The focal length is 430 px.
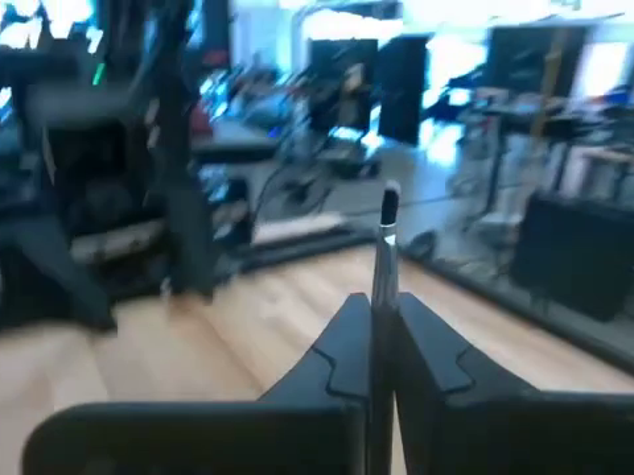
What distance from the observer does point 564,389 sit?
1.577ft

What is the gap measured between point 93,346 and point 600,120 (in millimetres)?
3047

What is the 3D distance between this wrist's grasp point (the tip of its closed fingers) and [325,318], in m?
0.495

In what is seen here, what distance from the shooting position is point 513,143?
3282 millimetres

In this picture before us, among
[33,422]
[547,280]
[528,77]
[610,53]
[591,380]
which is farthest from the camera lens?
[528,77]

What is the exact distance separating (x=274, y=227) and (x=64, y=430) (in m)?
0.838

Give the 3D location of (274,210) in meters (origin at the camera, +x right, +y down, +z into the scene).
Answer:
(-0.306, -0.196, 3.139)

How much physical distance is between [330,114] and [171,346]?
4578 millimetres

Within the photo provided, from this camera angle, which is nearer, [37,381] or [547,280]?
[37,381]

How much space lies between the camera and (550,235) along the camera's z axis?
7.628 ft

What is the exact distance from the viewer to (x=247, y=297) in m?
0.637

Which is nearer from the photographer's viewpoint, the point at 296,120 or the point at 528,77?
the point at 528,77

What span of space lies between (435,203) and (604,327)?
215.2cm

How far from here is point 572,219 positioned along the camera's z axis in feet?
7.321

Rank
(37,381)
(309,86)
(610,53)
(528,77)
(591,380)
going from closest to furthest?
(37,381), (591,380), (610,53), (528,77), (309,86)

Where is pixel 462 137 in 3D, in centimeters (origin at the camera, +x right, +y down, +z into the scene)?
(144.1, -98.2, 416.6)

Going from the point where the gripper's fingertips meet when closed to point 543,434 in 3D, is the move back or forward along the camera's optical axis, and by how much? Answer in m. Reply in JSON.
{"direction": "back", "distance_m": 0.070}

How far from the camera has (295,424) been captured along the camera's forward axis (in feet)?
0.113

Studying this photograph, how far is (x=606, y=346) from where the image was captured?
0.544 m

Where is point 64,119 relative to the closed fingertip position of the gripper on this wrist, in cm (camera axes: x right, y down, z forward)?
(-14.7, -8.1, 12.0)

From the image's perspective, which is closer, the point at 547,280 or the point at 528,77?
the point at 547,280

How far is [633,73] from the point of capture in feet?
8.096

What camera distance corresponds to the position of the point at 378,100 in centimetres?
482.1

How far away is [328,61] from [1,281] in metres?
4.902

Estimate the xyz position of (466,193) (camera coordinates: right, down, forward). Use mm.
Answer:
(1479, -435, 4160)

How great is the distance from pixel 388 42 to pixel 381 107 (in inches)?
26.78

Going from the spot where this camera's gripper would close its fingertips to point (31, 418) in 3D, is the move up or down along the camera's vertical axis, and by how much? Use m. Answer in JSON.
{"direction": "down", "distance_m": 0.151}
